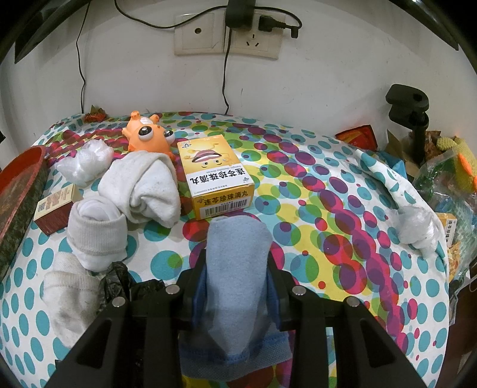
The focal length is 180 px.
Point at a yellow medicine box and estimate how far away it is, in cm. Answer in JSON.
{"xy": [215, 178], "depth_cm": 14.4}
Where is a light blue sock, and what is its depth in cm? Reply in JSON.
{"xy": [238, 268], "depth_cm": 9.0}
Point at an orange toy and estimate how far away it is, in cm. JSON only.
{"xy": [148, 137], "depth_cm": 16.7}
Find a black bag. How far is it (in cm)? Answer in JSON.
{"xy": [119, 281], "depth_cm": 8.4}
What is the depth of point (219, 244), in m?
0.097
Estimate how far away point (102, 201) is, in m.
0.110
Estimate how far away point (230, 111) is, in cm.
29.5
